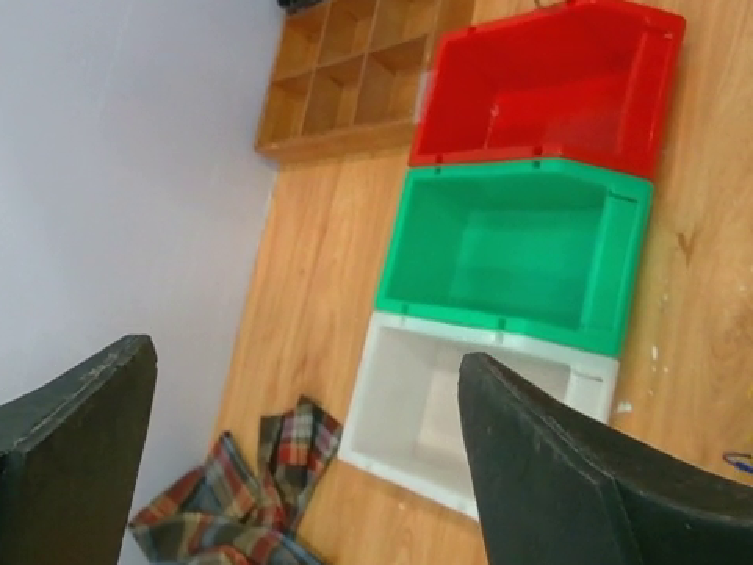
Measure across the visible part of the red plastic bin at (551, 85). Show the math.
Actual size ≈ 17.9 cm
Opposite edges: (434, 75), (669, 89)
Apparent size = √((669 − 434)² + (89 − 75)²) = 235 px
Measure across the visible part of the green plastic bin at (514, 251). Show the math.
Actual size ≈ 18.2 cm
Opposite edges: (396, 219), (635, 267)
Apparent size = √((635 − 396)² + (267 − 219)²) = 244 px
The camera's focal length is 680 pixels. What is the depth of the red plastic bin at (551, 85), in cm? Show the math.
Distance from the camera = focal length × actual size / apparent size = 680 × 17.9 / 235 = 51.8 cm
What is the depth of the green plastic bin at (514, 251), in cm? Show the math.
Distance from the camera = focal length × actual size / apparent size = 680 × 18.2 / 244 = 50.7 cm
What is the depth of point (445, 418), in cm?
56.2
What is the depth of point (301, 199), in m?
0.795
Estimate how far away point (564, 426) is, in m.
0.098
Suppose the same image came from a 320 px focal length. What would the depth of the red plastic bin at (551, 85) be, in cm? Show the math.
Distance from the camera = focal length × actual size / apparent size = 320 × 17.9 / 235 = 24.4 cm
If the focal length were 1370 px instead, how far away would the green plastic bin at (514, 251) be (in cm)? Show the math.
Distance from the camera = focal length × actual size / apparent size = 1370 × 18.2 / 244 = 102.2 cm
